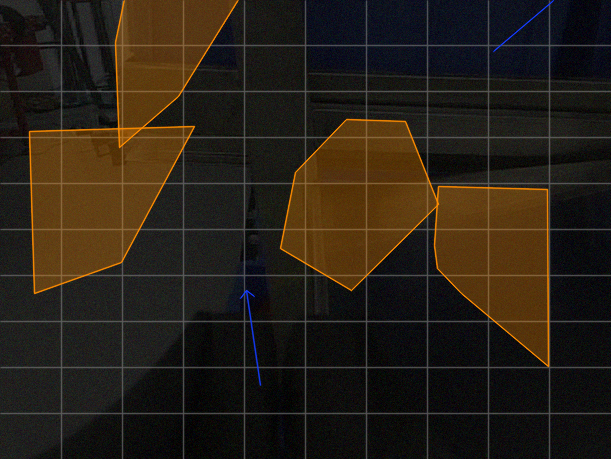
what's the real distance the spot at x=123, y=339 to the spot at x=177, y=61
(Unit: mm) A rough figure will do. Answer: 1268 mm.
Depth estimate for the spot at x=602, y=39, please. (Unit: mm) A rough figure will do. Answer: 701 mm.
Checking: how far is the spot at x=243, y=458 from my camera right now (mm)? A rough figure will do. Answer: 81 mm.
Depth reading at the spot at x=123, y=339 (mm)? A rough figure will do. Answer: 1802 mm.
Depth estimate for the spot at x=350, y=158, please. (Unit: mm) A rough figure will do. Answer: 659 mm.
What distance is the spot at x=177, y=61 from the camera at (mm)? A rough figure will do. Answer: 684 mm.
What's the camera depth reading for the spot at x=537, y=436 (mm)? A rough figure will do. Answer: 324 mm.
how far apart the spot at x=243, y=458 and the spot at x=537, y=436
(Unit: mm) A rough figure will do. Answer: 277 mm.
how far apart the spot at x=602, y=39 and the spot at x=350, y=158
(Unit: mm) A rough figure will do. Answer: 290 mm.
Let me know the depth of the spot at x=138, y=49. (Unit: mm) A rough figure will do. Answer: 681 mm.
